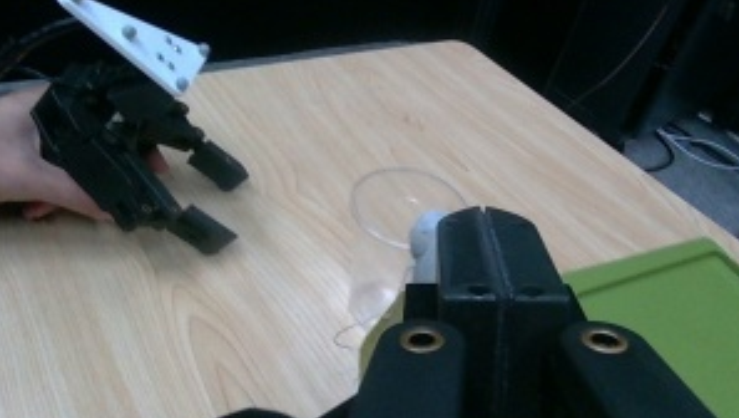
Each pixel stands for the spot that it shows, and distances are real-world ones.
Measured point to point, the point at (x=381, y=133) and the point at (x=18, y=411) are 0.36 m apart.
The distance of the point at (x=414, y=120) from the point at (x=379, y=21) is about 1.04 m.
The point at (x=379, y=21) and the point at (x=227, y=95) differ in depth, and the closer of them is the point at (x=227, y=95).
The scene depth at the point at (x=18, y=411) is 0.29 m.
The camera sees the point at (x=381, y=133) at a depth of 0.54 m.
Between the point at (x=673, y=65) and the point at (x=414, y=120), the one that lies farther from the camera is the point at (x=673, y=65).
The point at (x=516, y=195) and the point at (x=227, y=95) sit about 0.30 m from each other.
